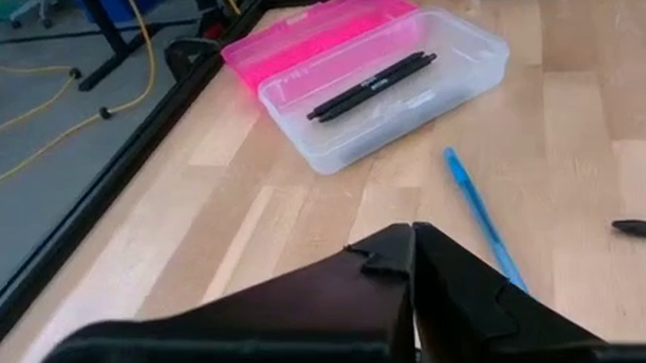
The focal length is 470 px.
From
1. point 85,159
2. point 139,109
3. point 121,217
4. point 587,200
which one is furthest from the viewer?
point 139,109

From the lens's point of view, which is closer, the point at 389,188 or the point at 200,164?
the point at 389,188

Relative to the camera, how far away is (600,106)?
0.38 metres

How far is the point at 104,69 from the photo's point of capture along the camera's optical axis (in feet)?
8.69

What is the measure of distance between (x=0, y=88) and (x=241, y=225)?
3.15 metres

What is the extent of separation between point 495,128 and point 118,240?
331mm

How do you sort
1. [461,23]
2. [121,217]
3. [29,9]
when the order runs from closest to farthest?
[121,217] → [461,23] → [29,9]

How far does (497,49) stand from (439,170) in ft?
0.46

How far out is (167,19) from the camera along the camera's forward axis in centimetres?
301.7

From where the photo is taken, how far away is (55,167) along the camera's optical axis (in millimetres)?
2074

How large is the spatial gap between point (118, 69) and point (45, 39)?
1.04 metres

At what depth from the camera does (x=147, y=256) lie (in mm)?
376

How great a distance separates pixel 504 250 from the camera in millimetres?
299

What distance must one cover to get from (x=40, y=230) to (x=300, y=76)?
5.471 ft

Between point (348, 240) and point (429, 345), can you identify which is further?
point (348, 240)

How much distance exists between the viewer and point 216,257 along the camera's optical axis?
14.14 inches

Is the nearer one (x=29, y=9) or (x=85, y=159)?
(x=85, y=159)

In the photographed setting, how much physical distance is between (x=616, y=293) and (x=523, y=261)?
2.17 inches

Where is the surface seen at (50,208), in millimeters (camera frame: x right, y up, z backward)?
(-1041, -103, -1858)

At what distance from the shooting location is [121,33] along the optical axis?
2950 mm

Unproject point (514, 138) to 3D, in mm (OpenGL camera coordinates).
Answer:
(159, 36, -375)

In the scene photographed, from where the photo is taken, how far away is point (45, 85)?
2.75 m

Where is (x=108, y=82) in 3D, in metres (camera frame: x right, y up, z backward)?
(-1.155, 0.537, -2.576)
